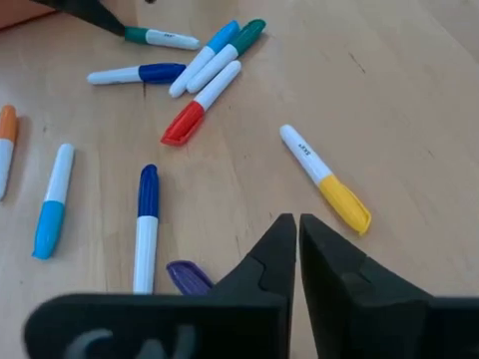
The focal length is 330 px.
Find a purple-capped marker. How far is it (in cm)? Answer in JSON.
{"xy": [192, 280], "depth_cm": 17.7}
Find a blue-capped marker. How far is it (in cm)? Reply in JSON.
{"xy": [156, 73], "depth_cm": 26.2}
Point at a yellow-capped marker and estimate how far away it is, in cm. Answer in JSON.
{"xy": [340, 197], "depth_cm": 18.5}
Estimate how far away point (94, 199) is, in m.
0.224
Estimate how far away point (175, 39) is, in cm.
28.1
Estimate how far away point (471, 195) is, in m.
0.185
